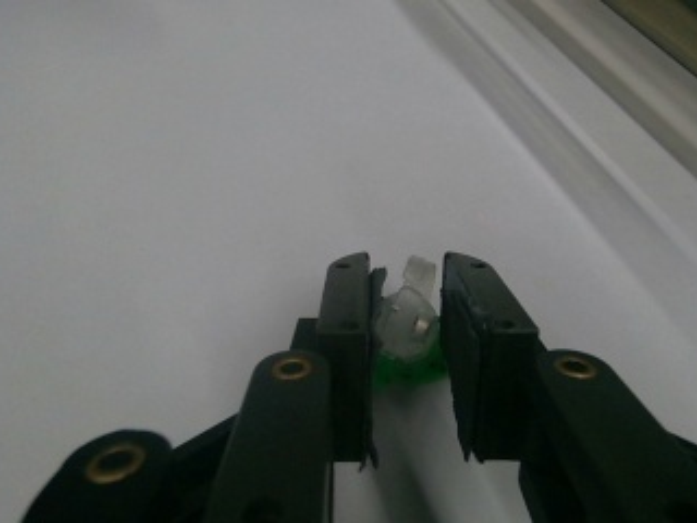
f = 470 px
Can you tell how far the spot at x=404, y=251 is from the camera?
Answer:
The spot at x=404, y=251 sits about 5.0 inches away.
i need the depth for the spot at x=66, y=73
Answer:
About 6.5 inches from the camera.
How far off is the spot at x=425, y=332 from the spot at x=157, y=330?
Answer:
That's roughly 2.6 inches.
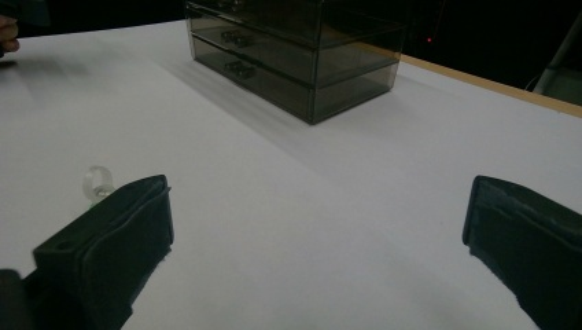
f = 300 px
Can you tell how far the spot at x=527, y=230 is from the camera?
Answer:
The spot at x=527, y=230 sits about 2.7 inches away.
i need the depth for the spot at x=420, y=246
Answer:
About 6.8 inches from the camera.
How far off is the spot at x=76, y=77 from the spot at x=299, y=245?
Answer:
That's roughly 13.7 inches.
